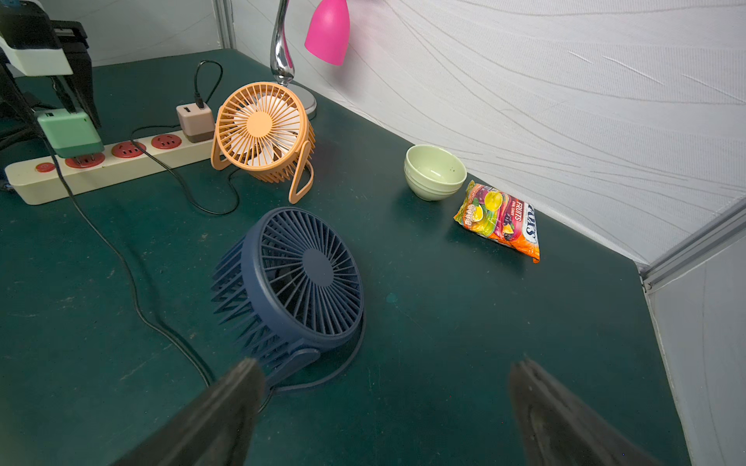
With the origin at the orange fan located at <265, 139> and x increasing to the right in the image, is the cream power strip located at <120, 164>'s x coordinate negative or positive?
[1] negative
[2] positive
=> [1]
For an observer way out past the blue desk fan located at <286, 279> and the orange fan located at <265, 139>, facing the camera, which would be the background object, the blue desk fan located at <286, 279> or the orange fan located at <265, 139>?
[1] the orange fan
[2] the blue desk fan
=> [2]
